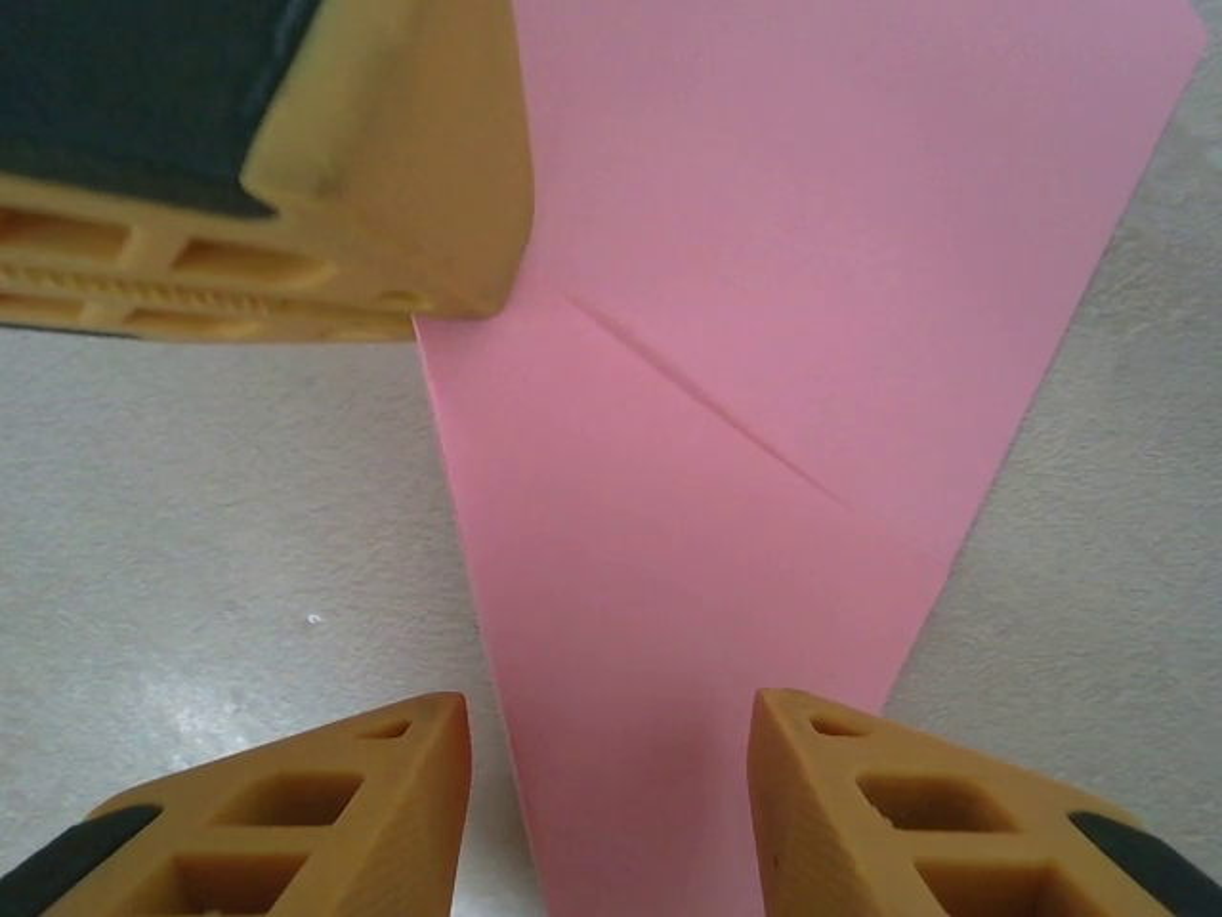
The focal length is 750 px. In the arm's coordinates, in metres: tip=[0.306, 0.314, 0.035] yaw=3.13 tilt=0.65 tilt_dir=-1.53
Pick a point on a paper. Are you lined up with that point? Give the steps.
Paper: at (829, 214)
Going straight down, the gripper lands at: (618, 700)
Error right in the picture ≈ 0.035 m
Error up in the picture ≈ 0.077 m
Picture right, in the arm's axes = (cos(yaw), sin(yaw)) = (cos(3.13), sin(3.13)) = (-1.000, 0.012)
Picture up, in the arm's axes = (-sin(yaw), cos(yaw)) = (-0.012, -1.000)
Move = error right · picture right + error up · picture up = 0.035 · (-1.000, 0.012) + 0.077 · (-0.012, -1.000) = (-0.036, -0.077) m
Goal = tip + move = (0.306, 0.314) + (-0.036, -0.077) = (0.270, 0.237) m
Distance to move = √((-0.036)² + (-0.077)²) = 0.085 m
Lined up (within 0.02 m)? 0.085 ≥ 0.02, so no
